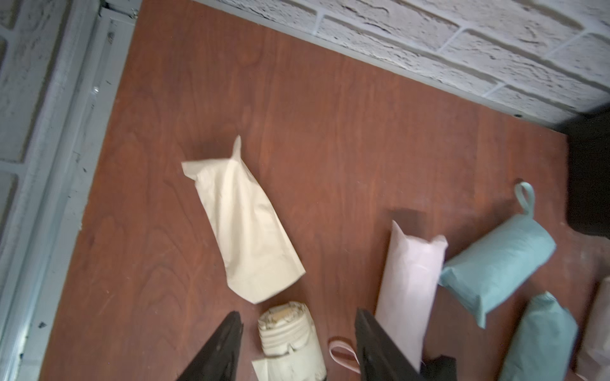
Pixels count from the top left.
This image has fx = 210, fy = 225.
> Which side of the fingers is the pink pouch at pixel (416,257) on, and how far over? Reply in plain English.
Close to 142 mm to the right.
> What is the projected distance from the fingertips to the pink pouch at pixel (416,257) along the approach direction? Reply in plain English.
Looks like 139 mm.
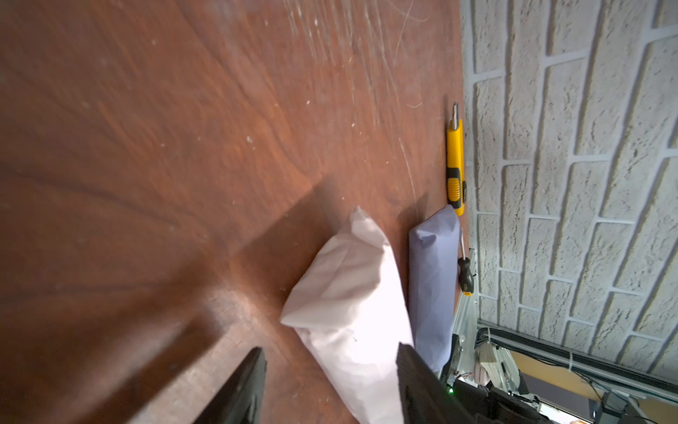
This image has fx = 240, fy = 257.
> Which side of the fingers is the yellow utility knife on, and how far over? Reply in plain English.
Close to 159 mm to the right.
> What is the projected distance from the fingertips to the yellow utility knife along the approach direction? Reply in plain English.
Looks like 263 mm.
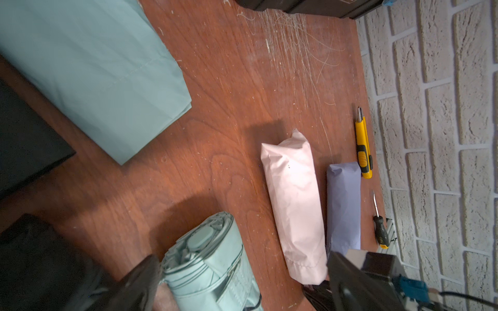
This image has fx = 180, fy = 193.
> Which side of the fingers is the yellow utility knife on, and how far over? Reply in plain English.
Close to 260 mm to the right.
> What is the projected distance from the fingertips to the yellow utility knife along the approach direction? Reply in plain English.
Looks like 306 mm.
